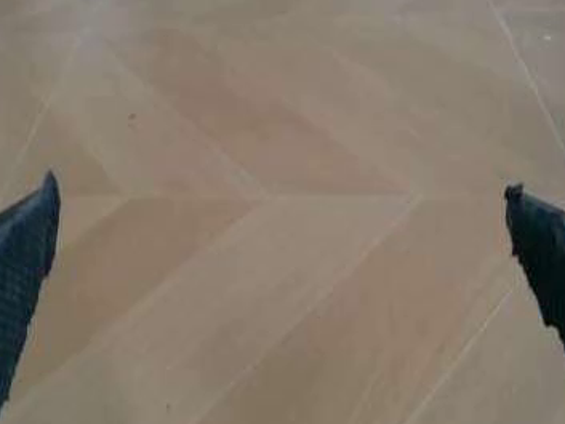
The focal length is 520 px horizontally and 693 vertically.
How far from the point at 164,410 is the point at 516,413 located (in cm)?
35.0

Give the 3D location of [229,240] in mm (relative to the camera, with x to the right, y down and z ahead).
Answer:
(-70, 27, 671)

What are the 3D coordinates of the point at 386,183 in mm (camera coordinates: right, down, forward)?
(140, -30, 729)

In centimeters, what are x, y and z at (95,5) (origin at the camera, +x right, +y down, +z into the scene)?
(-41.6, -34.4, 109.8)

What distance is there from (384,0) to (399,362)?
2.127 ft

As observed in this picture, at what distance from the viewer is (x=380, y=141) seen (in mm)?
782

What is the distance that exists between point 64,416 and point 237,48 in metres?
0.60

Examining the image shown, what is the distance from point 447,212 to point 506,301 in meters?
0.12

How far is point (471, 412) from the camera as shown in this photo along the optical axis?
53.3cm

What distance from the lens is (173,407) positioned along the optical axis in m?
0.54

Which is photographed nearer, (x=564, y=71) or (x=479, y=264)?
(x=479, y=264)

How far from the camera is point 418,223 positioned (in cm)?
68.3

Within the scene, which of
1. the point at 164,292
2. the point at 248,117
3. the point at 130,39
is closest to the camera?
the point at 164,292

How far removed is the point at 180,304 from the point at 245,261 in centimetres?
9.3

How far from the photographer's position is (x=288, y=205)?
2.318 ft

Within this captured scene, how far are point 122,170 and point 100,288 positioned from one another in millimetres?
178

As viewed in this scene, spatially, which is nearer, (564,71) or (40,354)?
(40,354)

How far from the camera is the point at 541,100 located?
0.83 meters

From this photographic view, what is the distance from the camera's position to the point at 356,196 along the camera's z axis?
71.5 cm

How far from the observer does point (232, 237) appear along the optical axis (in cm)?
67.4

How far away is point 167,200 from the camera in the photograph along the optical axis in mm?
719

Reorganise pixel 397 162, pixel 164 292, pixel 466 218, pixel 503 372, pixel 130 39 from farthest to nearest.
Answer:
pixel 130 39
pixel 397 162
pixel 466 218
pixel 164 292
pixel 503 372
